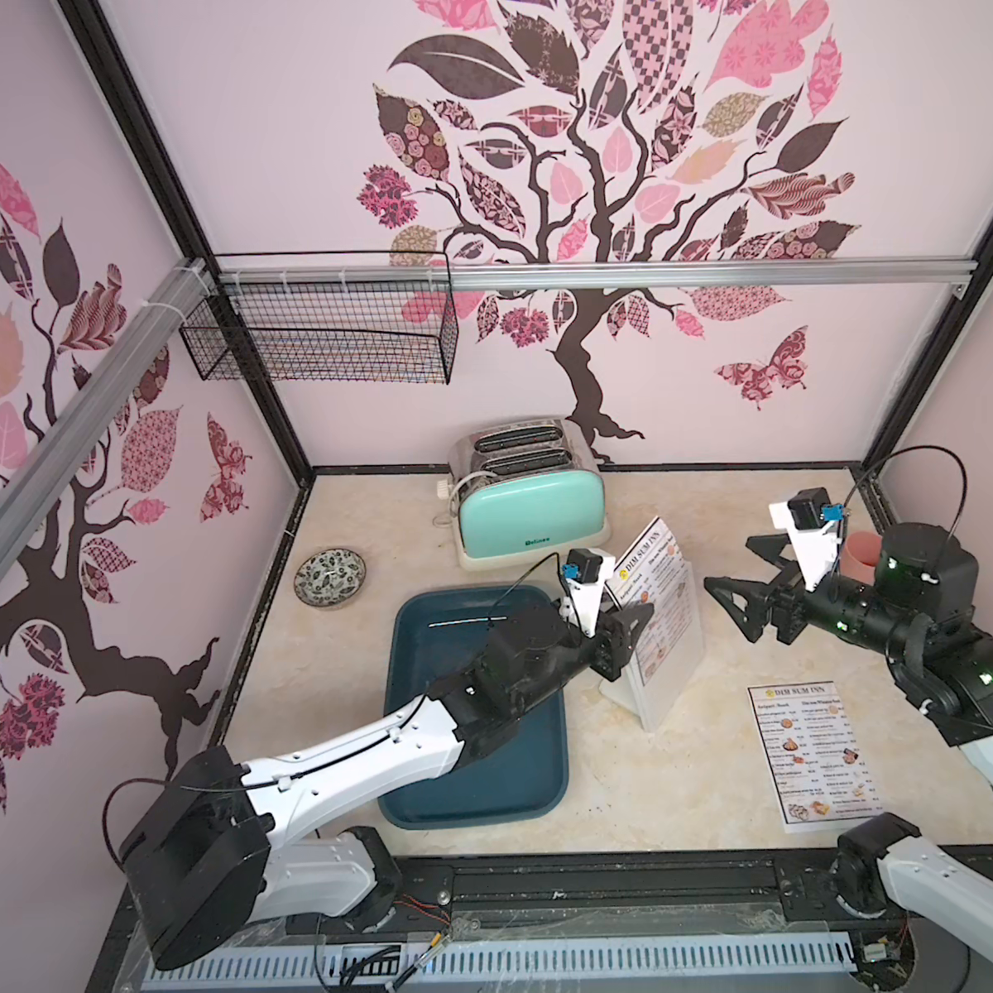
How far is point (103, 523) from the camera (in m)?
0.74
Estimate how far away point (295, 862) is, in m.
0.53
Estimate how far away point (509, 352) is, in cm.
108.3
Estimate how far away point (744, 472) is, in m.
1.24
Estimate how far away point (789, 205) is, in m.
0.89
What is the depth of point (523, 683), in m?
0.59
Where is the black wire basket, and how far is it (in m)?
(304, 319), 0.971 m
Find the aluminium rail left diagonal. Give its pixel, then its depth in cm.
(133, 362), 74.0 cm
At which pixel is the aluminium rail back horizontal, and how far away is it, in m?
(419, 267), 0.941 m
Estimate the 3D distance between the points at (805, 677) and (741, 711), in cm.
12.5
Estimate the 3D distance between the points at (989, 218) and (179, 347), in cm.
119.5
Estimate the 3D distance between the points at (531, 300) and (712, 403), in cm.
41.0
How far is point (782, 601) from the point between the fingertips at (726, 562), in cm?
10.5
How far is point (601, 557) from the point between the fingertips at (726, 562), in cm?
14.0
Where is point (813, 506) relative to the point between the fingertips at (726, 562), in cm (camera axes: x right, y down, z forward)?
4.5, -5.8, -12.3
